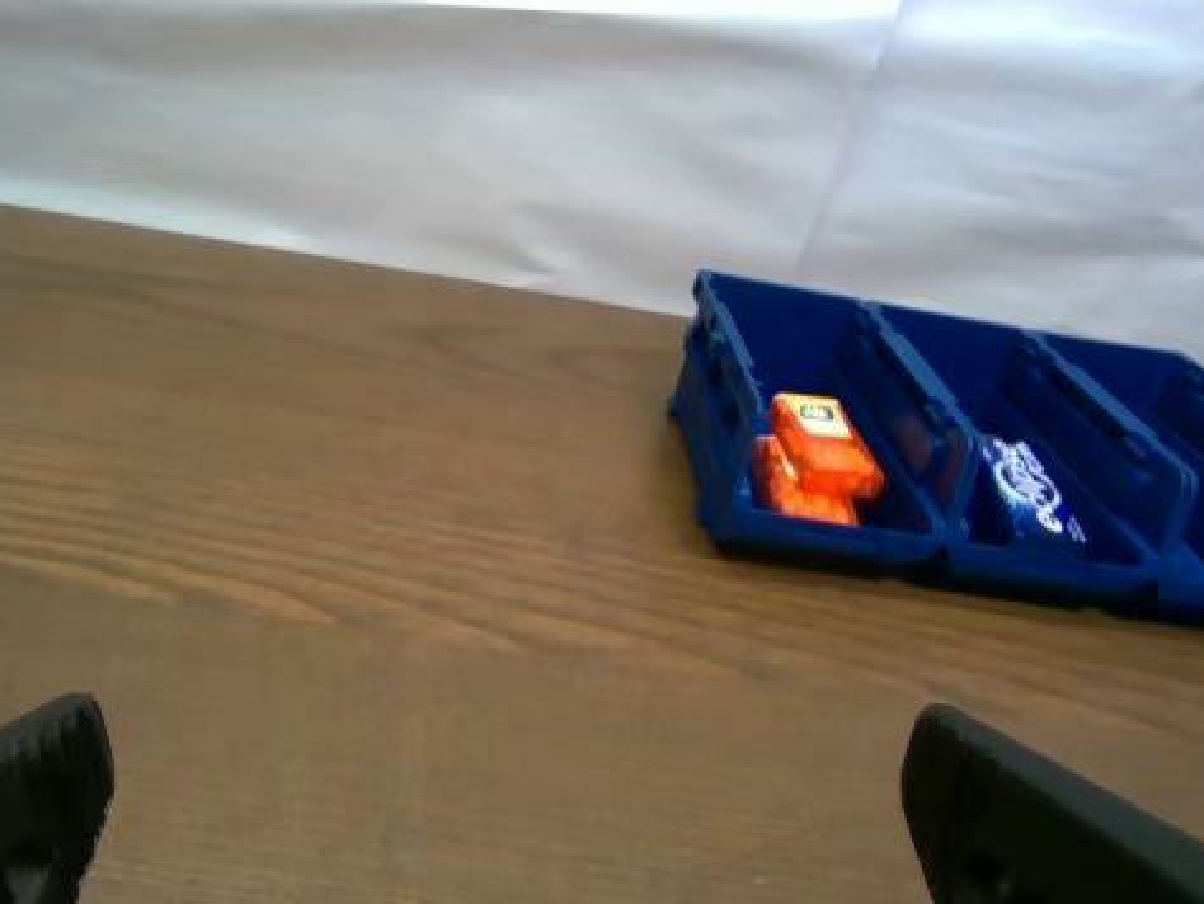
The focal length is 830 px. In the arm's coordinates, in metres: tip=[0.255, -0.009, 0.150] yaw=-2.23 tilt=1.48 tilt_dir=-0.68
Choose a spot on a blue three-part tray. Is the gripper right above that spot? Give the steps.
Blue three-part tray: at (1182, 471)
Spot straight below the gripper: below the picture
Error right in the picture ~ 0.302 m
Error up in the picture ~ 0.249 m
Picture right, in the arm's axes = (cos(yaw), sin(yaw)) = (cos(-2.23), sin(-2.23)) = (-0.612, -0.790)
Picture up, in the arm's axes = (-sin(yaw), cos(yaw)) = (0.790, -0.612)
Move = error right * picture right + error up * picture up = 0.302 * (-0.612, -0.790) + 0.249 * (0.790, -0.612) = (0.012, -0.391) m
Goal = tip + move = (0.255, -0.009) + (0.012, -0.391) = (0.267, -0.400) m
Distance to move = sqrt(0.012**2 + (-0.391)**2) = 0.391 m
Lined up (within 0.02 m)? 0.391 >= 0.02, so no
